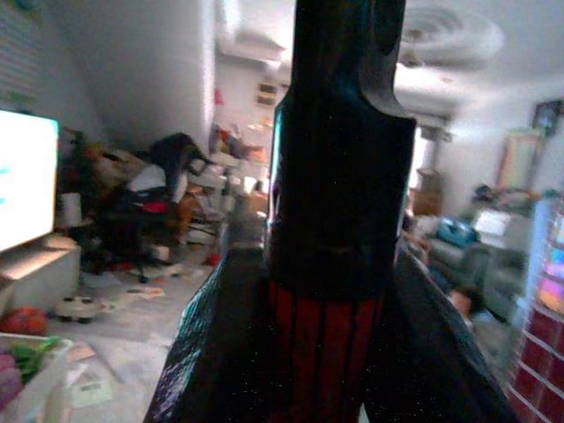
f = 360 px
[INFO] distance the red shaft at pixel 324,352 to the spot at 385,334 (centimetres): 1
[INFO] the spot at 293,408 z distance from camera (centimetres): 7
